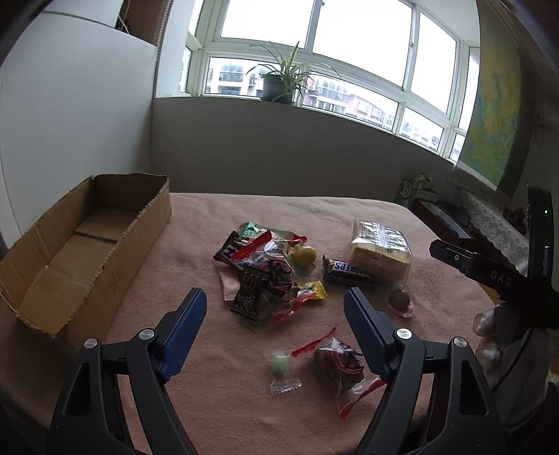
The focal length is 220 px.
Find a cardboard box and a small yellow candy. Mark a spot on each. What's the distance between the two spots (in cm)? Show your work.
Cardboard box: pixel (97, 218), depth: about 25.8 cm
Small yellow candy: pixel (303, 256), depth: about 26.1 cm
Difference across the image: about 32.4 cm
Depth difference = 26.1 - 25.8 = 0.3 cm
Total distance = sqrt(difference across the image^2 + depth difference^2) = sqrt(32.4^2 + 0.3^2) = 32.4 cm
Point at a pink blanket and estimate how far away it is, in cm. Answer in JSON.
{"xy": [227, 411], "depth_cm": 11.9}
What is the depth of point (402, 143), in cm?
79.8
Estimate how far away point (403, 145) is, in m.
0.804
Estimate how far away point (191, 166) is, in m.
0.735
